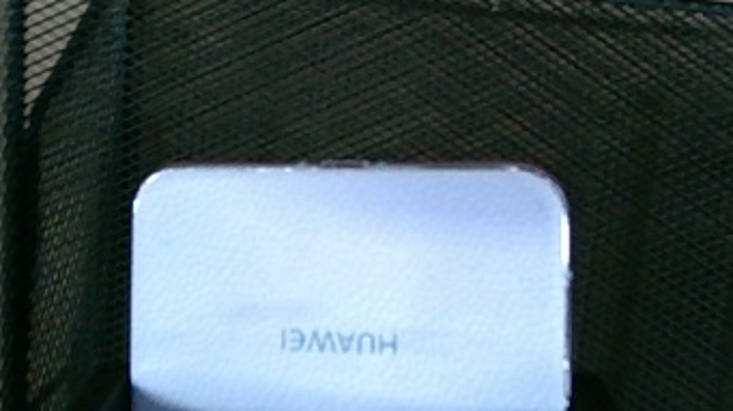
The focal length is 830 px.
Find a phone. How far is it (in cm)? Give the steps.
Position in the image: (347, 407)
Opposite edges: (132, 388), (570, 388)
Size in pixels = 570 - 132 = 438 px
Real size ≈ 7.3 cm
Distance from the camera = focal length * real size / size in pixels = 830 * 7.3 / 438 = 13.8 cm
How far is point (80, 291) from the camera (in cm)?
27.5
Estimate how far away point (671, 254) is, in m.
0.282
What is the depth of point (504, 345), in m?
0.136
